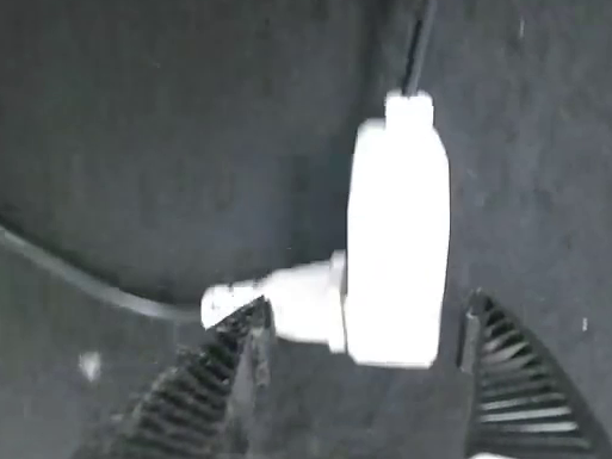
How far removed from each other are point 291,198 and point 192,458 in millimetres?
73

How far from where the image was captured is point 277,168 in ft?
0.448

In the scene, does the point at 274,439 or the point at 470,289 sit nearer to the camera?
the point at 470,289

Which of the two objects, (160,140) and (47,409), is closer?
(160,140)

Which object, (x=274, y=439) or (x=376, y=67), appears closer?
(x=376, y=67)

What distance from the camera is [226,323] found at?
11.8cm

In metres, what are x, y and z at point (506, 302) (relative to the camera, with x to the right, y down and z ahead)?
(0.059, 0.021, 0.157)

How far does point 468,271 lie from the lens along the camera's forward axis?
152 mm

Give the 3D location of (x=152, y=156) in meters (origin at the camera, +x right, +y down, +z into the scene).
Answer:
(-0.037, -0.018, 0.134)

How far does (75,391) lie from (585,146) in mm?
159

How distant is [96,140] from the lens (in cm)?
13.1

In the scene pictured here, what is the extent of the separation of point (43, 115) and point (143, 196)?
2.9 centimetres

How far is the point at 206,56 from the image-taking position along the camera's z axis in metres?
0.124

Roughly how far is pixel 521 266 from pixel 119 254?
0.111 m

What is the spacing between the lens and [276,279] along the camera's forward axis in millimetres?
146

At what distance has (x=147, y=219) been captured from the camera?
0.141 meters

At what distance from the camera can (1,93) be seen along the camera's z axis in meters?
0.126
